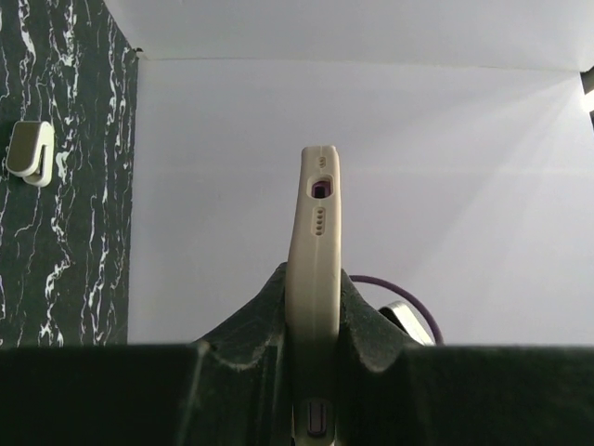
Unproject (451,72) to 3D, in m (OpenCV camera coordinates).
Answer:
(0.331, -0.320, 0.839)

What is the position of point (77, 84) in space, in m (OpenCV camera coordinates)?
(-0.299, -0.190, 0.563)

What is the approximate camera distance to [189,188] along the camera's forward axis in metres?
0.802

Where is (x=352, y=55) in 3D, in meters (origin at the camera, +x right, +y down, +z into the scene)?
(0.115, -0.345, 0.823)

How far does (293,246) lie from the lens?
0.346 feet

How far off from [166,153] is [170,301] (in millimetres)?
289

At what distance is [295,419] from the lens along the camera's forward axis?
100mm

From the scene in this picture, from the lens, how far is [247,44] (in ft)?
2.624

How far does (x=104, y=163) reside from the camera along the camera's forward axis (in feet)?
2.100

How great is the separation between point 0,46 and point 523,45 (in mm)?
845

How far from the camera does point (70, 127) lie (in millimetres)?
538

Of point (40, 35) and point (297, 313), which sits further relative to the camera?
point (40, 35)

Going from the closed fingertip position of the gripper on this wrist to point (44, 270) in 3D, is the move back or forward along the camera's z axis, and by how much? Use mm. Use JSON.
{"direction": "forward", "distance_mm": 324}

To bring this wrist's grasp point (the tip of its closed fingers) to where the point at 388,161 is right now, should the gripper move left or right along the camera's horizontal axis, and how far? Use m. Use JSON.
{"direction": "right", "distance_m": 0.180}

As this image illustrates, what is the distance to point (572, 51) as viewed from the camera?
0.782 metres

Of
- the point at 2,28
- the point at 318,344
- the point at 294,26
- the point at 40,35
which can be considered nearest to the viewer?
the point at 318,344

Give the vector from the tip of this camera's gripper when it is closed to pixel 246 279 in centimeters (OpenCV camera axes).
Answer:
(-10.2, 8.9, 62.7)

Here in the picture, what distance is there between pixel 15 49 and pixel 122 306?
1.371 ft

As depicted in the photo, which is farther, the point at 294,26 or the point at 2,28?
the point at 294,26

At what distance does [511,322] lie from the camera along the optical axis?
74.8 centimetres

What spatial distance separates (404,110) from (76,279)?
66.4 cm

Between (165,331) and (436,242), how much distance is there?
544mm

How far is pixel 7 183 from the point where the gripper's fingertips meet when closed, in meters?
0.402

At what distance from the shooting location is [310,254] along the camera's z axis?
0.102 m

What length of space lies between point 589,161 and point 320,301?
0.942 metres

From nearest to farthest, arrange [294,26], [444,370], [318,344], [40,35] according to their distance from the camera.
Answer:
[444,370]
[318,344]
[40,35]
[294,26]

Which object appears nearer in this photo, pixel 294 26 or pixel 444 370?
pixel 444 370
